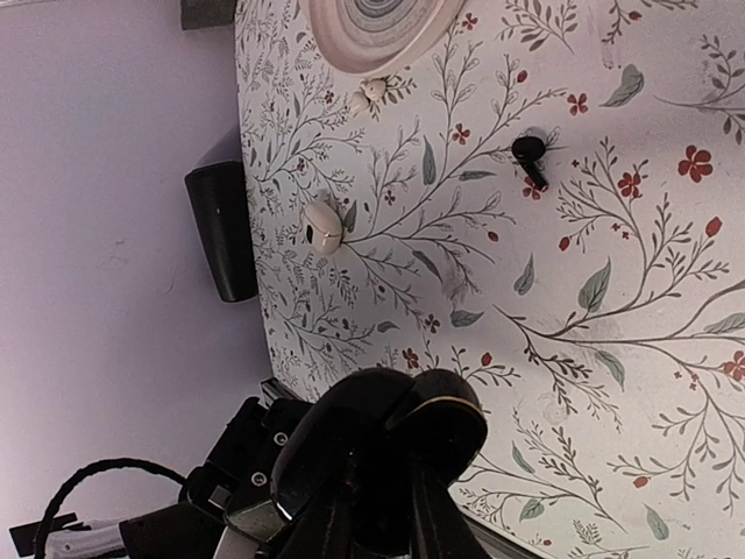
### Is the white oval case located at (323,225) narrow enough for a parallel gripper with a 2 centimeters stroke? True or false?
False.

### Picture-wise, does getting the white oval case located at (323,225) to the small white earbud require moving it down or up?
Up.

